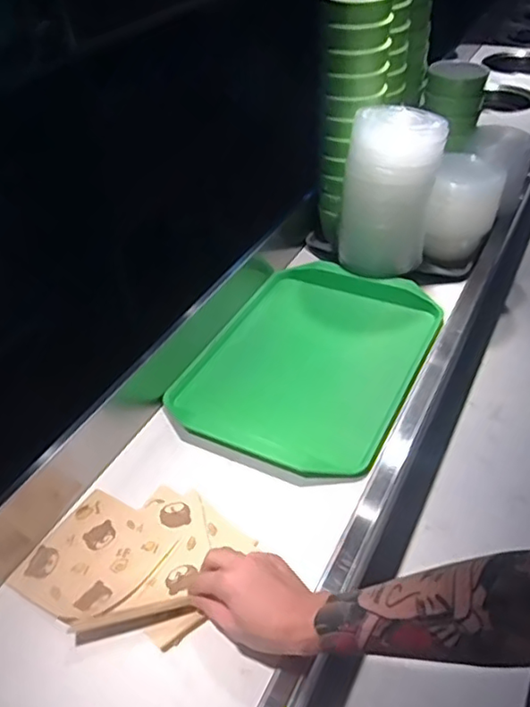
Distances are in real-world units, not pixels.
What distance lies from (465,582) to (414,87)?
99.7 cm

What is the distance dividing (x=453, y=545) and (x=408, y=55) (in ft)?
2.683

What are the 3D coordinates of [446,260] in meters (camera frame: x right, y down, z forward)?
(0.321, -0.165, 1.071)

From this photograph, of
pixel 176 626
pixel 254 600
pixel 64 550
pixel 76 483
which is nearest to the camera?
pixel 254 600

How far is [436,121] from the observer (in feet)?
3.011

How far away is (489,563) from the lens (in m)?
0.438

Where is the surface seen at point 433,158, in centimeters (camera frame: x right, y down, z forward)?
(25.4, -29.6, 91.6)

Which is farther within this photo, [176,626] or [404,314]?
[404,314]

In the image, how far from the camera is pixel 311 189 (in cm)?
109.6

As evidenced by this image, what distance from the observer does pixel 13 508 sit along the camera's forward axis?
700 millimetres

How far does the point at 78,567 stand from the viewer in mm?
652

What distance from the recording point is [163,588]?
62.5 centimetres

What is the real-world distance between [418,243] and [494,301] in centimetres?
25.2

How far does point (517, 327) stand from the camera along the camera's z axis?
111.4 cm

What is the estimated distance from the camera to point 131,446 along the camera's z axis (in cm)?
79.0

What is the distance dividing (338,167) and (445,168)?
0.187 m

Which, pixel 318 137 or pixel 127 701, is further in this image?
pixel 318 137

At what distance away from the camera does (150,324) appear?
1.246 metres

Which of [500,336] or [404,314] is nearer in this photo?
[404,314]

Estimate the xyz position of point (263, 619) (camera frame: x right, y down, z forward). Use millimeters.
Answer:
(-2, 234, 526)

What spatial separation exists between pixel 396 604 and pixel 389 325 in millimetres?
574

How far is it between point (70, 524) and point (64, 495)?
0.049 metres

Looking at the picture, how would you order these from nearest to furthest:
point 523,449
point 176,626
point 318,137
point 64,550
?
point 176,626 → point 64,550 → point 523,449 → point 318,137
